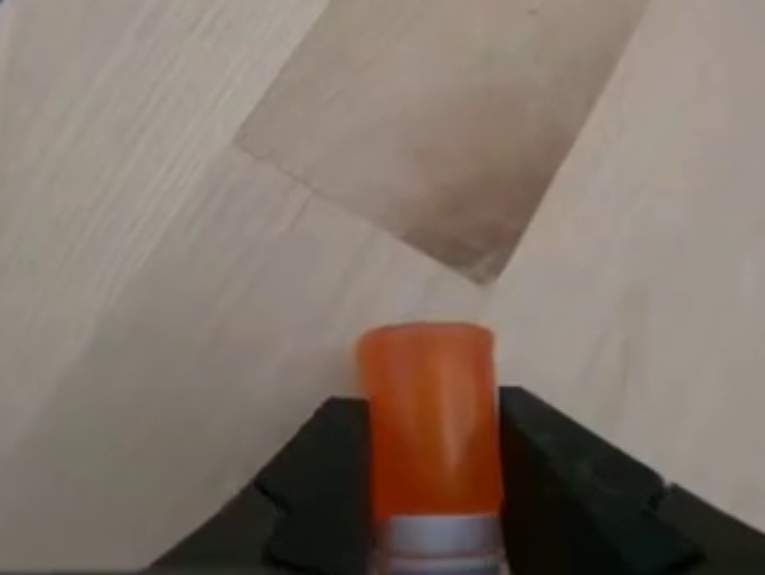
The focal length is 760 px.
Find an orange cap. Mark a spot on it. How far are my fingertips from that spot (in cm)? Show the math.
Where the fingertips would meet: pixel (431, 415), depth ≈ 10.9 cm
Orange cap: pixel (424, 361), depth ≈ 9.6 cm
Ahead = object depth - fingertip depth = 9.6 - 10.9 = -1.3 cm
Right of the fingertips ≈ -0.2 cm
Down from the fingertips ≈ -0.9 cm
Straight-line distance = sqrt(ahead^2 + right^2 + down^2) = sqrt((-1.3)^2 + (-0.2)^2 + (-0.9)^2) = 1.6 cm
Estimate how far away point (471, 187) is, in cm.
12.1
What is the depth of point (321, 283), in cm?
11.6
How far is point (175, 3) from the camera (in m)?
0.126
